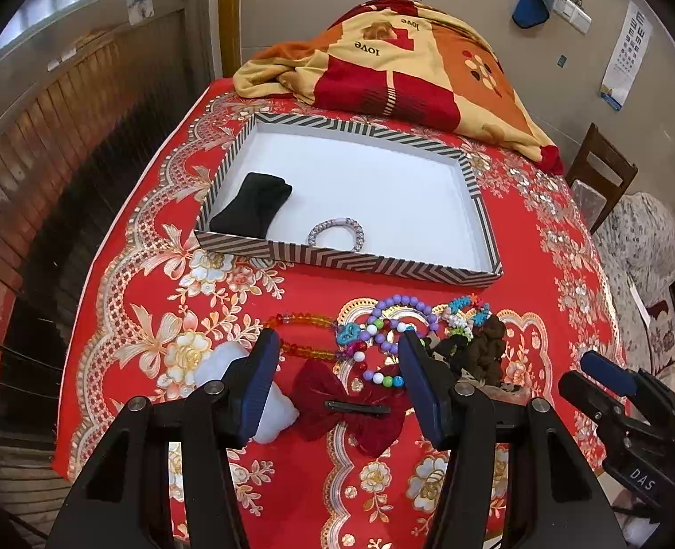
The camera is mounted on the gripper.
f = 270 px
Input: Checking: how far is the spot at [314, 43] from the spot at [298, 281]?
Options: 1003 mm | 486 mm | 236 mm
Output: 486 mm
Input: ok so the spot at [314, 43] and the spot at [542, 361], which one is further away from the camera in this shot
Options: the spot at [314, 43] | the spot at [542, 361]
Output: the spot at [314, 43]
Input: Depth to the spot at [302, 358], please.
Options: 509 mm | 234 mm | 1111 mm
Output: 234 mm
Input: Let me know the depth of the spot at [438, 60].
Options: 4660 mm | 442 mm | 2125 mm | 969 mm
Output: 442 mm
